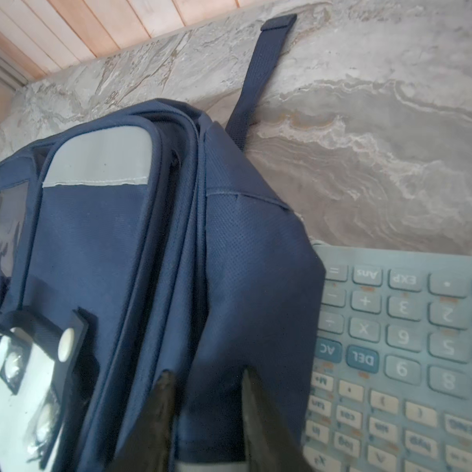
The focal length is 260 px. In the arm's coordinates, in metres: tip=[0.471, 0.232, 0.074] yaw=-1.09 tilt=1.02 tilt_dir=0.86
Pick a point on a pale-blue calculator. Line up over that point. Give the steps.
Pale-blue calculator: pixel (428, 359)
Going straight down, the gripper lands at: (203, 381)
Error right in the image: about 0.072 m
Error up in the image: about 0.006 m
Image right, in the arm's axes = (cos(yaw), sin(yaw)) = (cos(-1.09), sin(-1.09)) = (0.462, -0.887)
Image up, in the arm's axes = (-sin(yaw), cos(yaw)) = (0.887, 0.462)
Move = error right * image right + error up * image up = 0.072 * (0.462, -0.887) + 0.006 * (0.887, 0.462) = (0.039, -0.061) m
Goal = tip + move = (0.471, 0.232) + (0.039, -0.061) = (0.510, 0.171) m
Distance to move = sqrt(0.039^2 + (-0.061)^2) = 0.072 m
Lined up before moving (within 0.02 m)? 0.072 >= 0.02, so no
